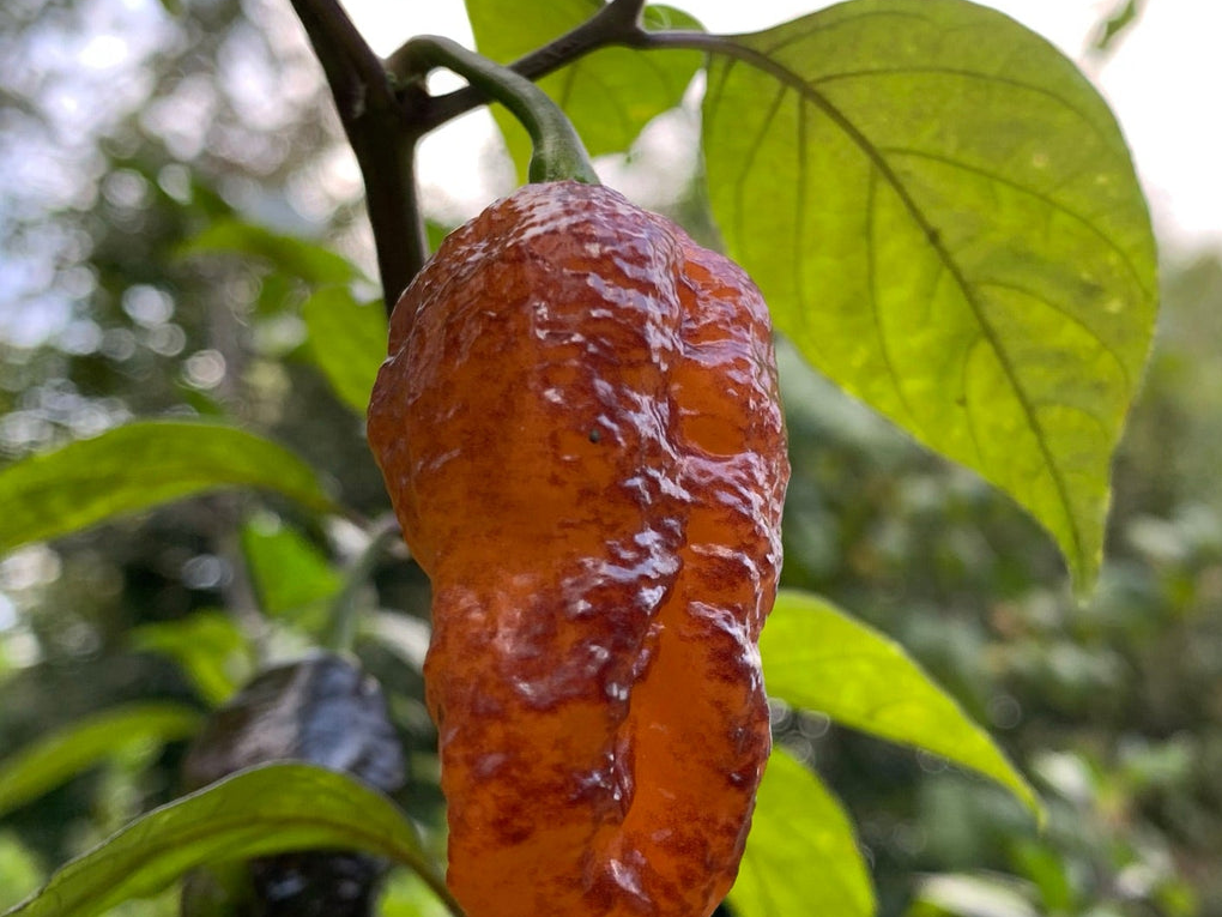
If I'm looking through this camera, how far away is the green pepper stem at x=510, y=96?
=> 145 mm
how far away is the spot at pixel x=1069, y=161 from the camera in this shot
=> 175 mm
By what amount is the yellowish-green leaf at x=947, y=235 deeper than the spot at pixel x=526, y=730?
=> 61 mm
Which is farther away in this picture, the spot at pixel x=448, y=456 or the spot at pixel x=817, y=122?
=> The spot at pixel x=817, y=122
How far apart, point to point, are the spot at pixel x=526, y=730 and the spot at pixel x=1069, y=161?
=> 84 mm
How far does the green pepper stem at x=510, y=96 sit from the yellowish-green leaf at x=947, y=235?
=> 52 mm
